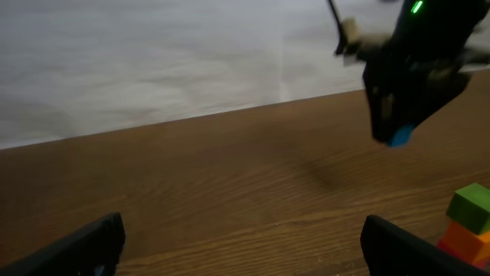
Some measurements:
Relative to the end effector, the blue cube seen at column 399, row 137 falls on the right.
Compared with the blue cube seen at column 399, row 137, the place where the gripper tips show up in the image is lower.
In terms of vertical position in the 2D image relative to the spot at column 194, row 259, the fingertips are further up.
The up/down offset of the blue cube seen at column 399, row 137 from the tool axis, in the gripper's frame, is 0.042m down.
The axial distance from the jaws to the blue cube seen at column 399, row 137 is 0.176m.
